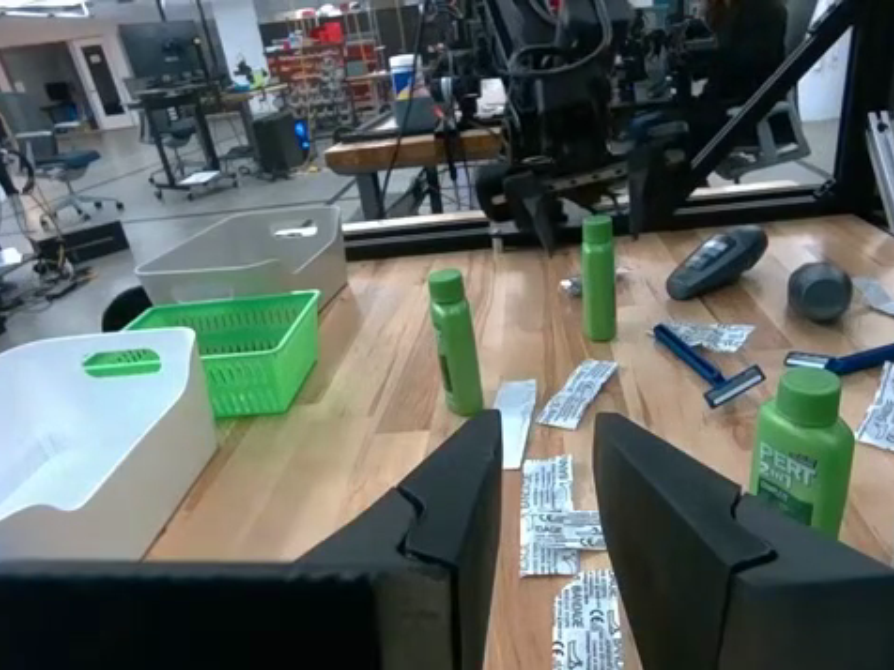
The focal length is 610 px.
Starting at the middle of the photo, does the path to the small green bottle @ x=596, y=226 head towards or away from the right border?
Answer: Towards.
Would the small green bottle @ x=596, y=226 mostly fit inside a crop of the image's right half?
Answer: Yes.
